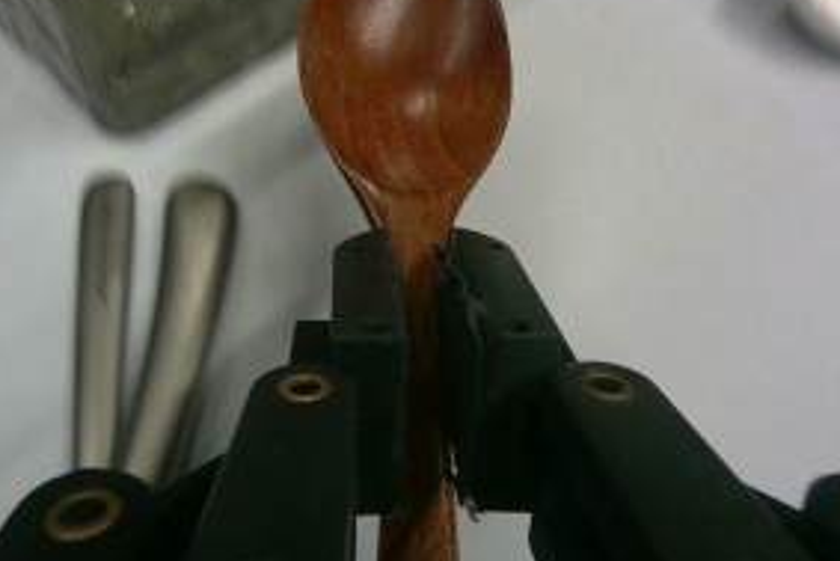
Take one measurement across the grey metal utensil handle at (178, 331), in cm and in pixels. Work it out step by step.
Real span ≈ 1.3 cm
Opposite edges: (152, 327), (208, 337)
Span in pixels = √((208 - 152)² + (337 - 327)²) = 57 px
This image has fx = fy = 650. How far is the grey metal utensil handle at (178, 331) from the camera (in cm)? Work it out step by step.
Depth = focal length × real span / span in pixels = 650 × 1.3 / 57 = 14.8 cm
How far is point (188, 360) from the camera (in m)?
0.139
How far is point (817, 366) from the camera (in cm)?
16.1
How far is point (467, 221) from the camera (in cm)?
17.3
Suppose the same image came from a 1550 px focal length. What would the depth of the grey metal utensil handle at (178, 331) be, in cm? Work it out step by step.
Depth = focal length × real span / span in pixels = 1550 × 1.3 / 57 = 35.4 cm
